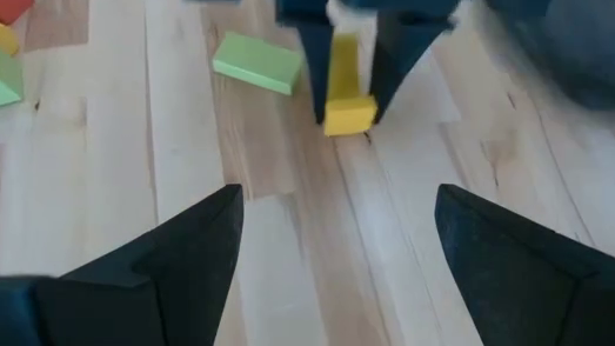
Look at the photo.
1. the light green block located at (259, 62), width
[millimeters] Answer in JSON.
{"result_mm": 34}
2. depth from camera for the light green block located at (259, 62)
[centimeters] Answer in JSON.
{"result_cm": 27.3}
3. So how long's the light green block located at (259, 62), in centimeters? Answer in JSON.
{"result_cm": 6.3}
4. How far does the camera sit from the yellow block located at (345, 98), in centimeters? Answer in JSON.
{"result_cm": 24.1}
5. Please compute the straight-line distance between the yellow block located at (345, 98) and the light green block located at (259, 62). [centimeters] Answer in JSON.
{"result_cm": 7.2}
